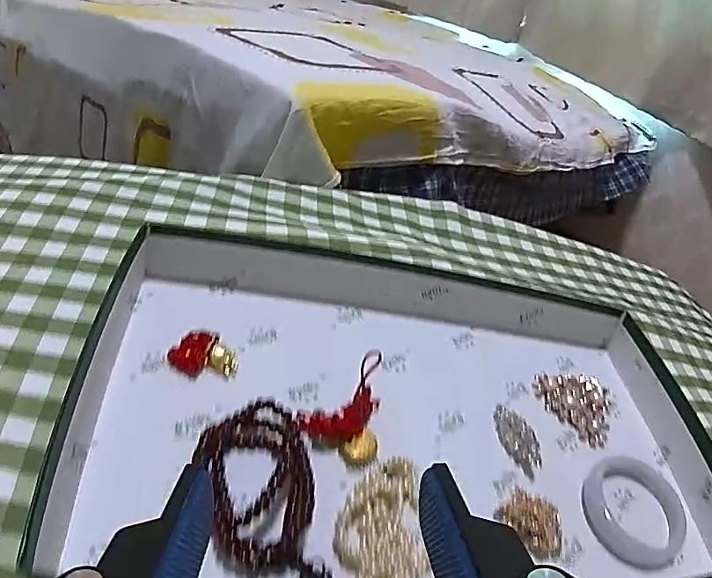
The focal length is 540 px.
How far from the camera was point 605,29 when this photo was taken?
1436 millimetres

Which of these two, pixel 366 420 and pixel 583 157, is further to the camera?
pixel 583 157

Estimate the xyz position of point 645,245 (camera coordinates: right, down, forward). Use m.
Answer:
(0.962, -0.165, 1.621)

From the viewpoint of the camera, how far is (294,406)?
253mm

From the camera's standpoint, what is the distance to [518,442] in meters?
0.27

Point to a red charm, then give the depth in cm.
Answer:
[199,354], 25.4 cm

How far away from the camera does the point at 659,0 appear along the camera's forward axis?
1.28 meters

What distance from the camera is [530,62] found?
66.13 inches

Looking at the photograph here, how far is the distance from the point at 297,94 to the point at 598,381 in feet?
1.19

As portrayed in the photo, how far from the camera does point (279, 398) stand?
25.5 centimetres

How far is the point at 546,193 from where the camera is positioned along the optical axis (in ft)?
3.47

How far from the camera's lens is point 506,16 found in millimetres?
1666

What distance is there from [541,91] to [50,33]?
1097 mm

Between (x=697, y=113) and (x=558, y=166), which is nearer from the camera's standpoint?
(x=558, y=166)

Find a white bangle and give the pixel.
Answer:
[634, 521]

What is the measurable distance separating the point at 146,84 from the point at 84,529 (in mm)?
592

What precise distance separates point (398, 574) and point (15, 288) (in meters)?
0.25

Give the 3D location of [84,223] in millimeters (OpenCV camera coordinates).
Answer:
(-184, -49, 338)

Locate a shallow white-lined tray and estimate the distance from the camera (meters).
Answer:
(582,310), 0.358 meters

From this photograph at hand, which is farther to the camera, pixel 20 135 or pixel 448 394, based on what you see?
pixel 20 135
